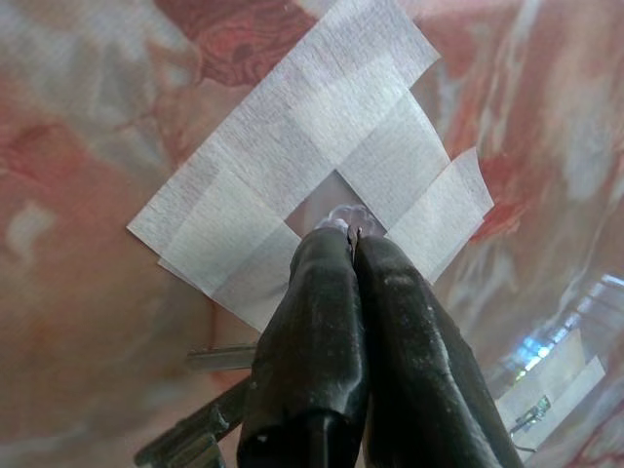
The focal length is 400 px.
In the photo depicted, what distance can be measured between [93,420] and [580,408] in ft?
1.03

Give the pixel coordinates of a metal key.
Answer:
(190, 440)

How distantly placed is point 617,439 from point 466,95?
1.227ft

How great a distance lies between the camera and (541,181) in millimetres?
172

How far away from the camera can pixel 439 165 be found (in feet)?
0.47

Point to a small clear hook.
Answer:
[340,212]

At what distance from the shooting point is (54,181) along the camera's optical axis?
0.314ft

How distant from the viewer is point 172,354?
125mm

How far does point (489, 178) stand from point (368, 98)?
0.223 ft

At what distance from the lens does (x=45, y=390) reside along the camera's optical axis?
11.3 cm

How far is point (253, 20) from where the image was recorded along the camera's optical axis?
102 millimetres

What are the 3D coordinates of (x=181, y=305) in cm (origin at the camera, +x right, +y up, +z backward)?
(-3.9, -2.3, -12.1)

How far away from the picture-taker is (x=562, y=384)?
256 mm

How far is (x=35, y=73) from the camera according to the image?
0.09 metres

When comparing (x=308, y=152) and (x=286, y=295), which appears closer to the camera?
(x=286, y=295)

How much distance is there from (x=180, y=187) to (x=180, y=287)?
31 millimetres

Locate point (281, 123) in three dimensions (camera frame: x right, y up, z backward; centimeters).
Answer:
(-0.8, 3.1, -11.4)

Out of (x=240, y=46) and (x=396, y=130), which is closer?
(x=240, y=46)

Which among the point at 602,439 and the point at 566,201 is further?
the point at 602,439
